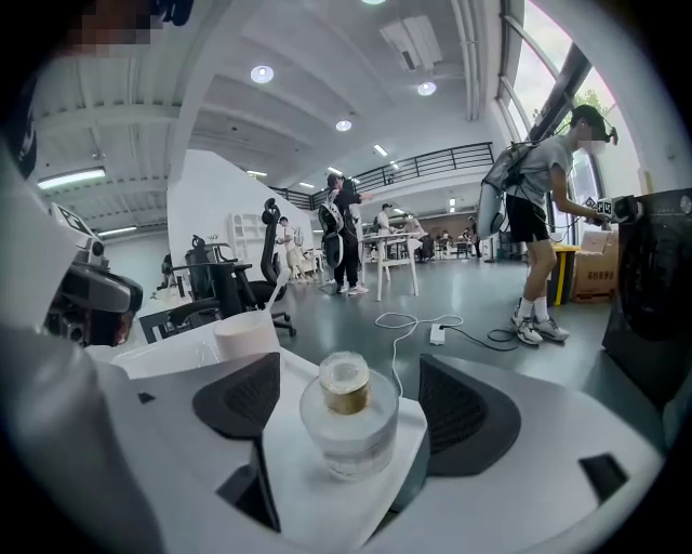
Prompt: what depth is point <236, 145> at
(in meters) Roughly is fine. Return JSON.
Response: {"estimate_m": 4.8}

Prompt: Is point <429, 269> less than 5 meters away from where the picture was taken? Return JSON.
Response: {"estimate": true}

Prompt: Give the depth of point <239, 218> relative to the camera. (in meters) Roughly is fine. Return JSON.
Response: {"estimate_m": 3.5}

